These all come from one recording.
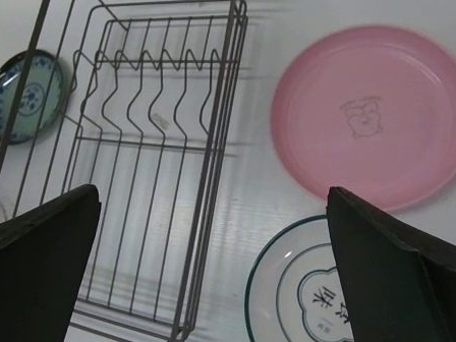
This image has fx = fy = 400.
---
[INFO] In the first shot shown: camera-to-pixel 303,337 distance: 39.8 centimetres
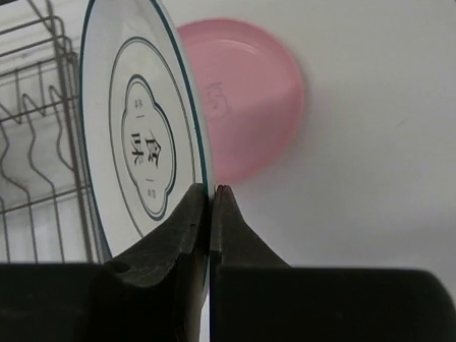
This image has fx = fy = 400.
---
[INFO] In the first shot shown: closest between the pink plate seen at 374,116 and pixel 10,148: The pink plate seen at 374,116
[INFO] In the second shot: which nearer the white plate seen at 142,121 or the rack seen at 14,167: The white plate
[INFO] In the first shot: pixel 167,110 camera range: 50.7 centimetres
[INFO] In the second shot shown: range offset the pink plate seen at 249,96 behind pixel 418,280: 41.7 centimetres
